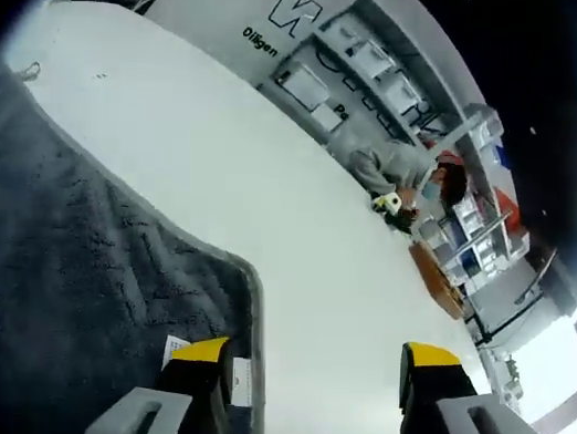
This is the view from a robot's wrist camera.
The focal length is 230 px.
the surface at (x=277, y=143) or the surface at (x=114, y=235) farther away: surface at (x=277, y=143)
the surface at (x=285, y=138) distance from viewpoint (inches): 20.4
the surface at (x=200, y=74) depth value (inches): 16.6
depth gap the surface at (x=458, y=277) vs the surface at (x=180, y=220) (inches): 107.3
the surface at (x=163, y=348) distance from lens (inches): 3.5
